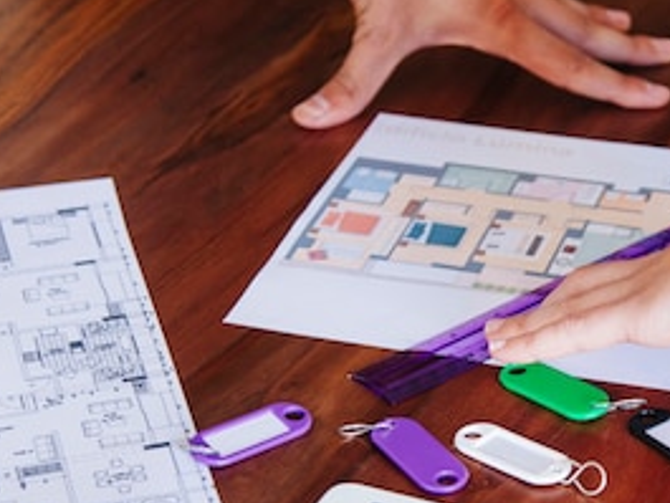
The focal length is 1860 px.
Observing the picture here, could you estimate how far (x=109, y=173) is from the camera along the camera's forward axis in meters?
1.29

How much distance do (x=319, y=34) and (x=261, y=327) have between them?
39cm

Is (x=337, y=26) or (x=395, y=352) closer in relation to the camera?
(x=395, y=352)

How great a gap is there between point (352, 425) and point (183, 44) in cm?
50

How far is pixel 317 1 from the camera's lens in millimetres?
1492

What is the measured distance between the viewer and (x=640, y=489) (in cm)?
97

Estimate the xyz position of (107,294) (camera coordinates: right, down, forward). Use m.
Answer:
(-0.14, 0.03, 1.16)

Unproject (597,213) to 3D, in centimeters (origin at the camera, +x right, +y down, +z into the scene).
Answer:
(17, -3, 121)

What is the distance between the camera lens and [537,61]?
1.36m

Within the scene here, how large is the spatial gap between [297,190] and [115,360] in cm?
22

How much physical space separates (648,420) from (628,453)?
0.09 ft

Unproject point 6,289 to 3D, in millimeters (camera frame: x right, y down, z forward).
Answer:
(-202, 24, 1173)

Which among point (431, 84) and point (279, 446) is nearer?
point (279, 446)

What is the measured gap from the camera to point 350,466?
1.00 meters

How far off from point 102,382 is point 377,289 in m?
0.18

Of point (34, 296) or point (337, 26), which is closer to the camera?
point (34, 296)

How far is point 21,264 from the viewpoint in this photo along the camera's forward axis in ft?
3.92

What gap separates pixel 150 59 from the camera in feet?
4.66

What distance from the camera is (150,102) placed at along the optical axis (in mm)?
1362

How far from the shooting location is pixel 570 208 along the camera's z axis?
48.1 inches

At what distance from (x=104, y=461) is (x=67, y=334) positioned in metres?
0.13
